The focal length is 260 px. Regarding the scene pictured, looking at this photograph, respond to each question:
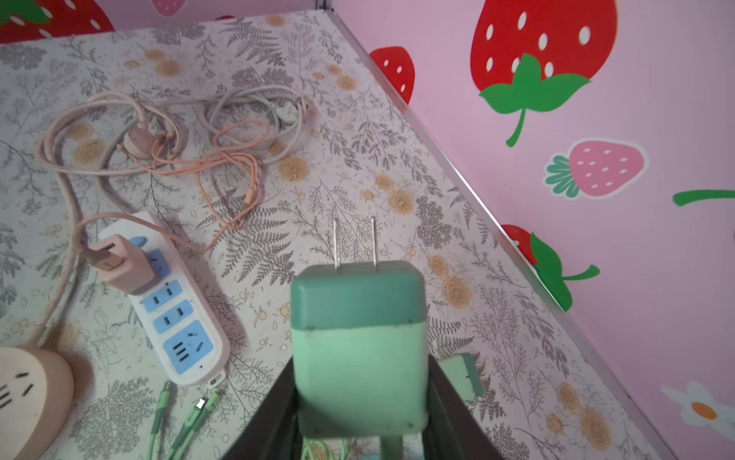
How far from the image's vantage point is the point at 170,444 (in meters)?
0.239

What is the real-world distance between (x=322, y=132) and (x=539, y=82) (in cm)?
31.4

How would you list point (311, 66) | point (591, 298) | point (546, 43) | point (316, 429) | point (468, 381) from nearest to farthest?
point (316, 429), point (468, 381), point (546, 43), point (591, 298), point (311, 66)

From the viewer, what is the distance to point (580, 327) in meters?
0.385

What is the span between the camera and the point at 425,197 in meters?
0.419

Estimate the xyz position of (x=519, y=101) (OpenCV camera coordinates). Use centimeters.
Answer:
(21.4, -15.7, 35.3)

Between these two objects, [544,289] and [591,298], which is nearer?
[591,298]

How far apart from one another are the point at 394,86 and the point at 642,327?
1.756 ft

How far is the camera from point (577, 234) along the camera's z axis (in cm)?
34.6

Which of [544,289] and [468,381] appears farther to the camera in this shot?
[544,289]

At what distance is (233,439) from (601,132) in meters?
0.492

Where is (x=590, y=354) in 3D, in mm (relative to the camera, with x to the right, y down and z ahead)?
(320, 171, 362)

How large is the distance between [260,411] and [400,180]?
385 millimetres

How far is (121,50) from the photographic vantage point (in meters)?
0.432

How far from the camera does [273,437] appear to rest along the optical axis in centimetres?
6.1

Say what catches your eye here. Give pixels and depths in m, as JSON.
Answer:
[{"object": "pink plug", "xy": [123, 263], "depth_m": 0.228}, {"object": "white power strip", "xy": [175, 318], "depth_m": 0.257}, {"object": "green plug", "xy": [358, 342], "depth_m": 0.075}]

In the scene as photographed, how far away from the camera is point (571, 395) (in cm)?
32.7

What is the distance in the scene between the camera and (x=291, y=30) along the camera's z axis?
54.1cm
